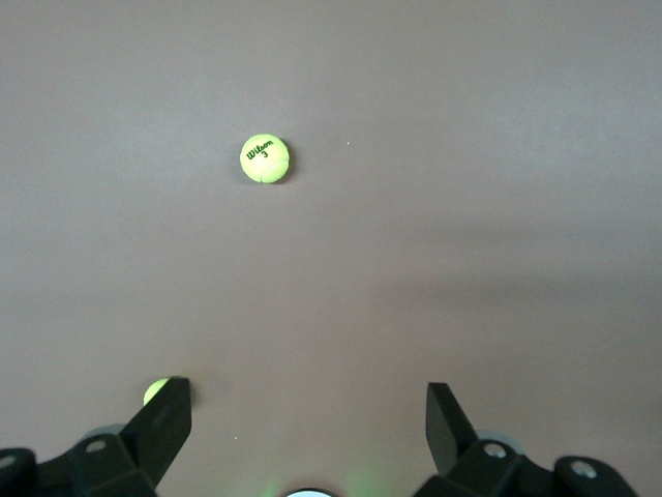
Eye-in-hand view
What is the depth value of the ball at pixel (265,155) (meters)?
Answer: 0.541 m
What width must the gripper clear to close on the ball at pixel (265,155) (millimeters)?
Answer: 67 mm
